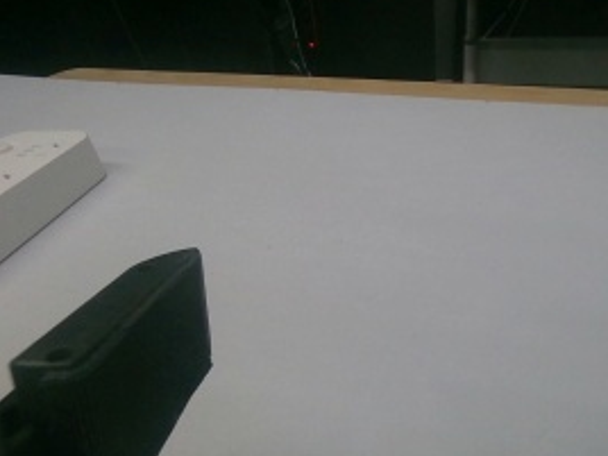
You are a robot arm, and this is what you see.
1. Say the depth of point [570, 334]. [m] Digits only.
0.182
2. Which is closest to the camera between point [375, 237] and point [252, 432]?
point [252, 432]
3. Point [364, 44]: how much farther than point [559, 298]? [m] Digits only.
1.801
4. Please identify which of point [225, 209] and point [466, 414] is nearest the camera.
point [466, 414]
